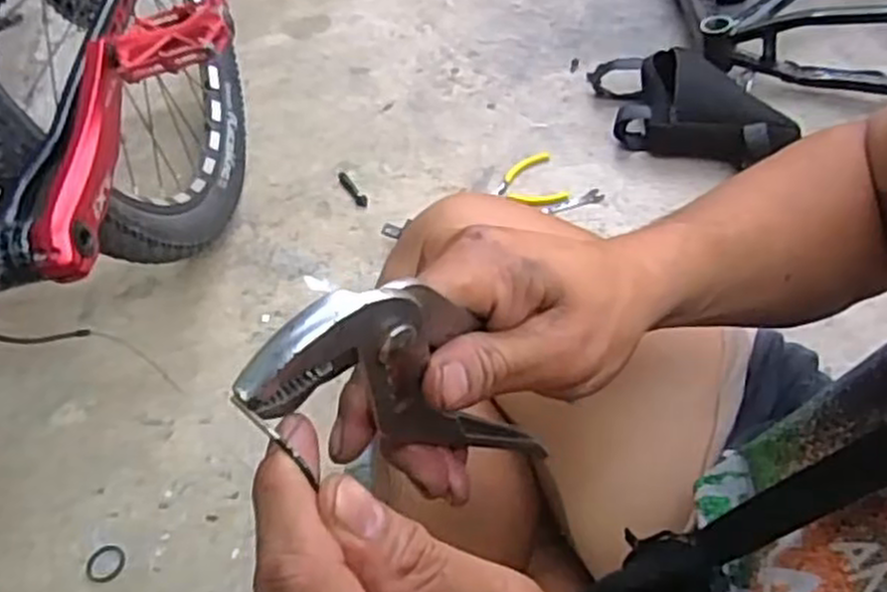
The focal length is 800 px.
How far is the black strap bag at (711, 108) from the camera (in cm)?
105.0
